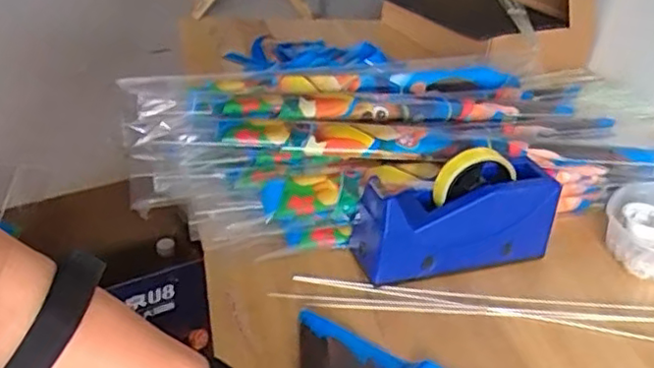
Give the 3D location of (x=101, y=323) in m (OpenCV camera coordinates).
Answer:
(-0.132, 0.081, 0.371)

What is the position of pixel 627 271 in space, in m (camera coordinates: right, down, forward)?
(0.326, 0.094, 0.686)

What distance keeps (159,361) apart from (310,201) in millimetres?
297

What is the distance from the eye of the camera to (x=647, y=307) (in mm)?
634

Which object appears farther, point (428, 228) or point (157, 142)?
point (157, 142)

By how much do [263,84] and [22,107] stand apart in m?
1.636

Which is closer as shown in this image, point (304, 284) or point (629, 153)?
point (304, 284)

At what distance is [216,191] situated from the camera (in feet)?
2.239

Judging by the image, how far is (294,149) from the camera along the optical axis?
0.706 meters

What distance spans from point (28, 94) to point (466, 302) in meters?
1.996

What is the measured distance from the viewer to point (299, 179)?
675 millimetres

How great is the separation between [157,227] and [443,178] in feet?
2.219

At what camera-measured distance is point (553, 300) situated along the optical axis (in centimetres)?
64.1

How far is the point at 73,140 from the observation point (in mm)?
2188

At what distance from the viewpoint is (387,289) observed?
0.621 m

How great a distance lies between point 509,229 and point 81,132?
1.871 metres

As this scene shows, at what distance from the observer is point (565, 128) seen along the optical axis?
0.836m

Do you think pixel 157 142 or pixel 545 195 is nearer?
pixel 545 195

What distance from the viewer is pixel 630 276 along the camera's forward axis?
2.238ft

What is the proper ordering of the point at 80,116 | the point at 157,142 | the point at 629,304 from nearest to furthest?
the point at 629,304, the point at 157,142, the point at 80,116

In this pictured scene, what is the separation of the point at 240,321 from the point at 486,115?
45.9 cm

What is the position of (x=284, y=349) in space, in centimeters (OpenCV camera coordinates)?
(-3.7, 14.4, 55.1)

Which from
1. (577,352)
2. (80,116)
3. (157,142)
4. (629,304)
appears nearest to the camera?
(577,352)
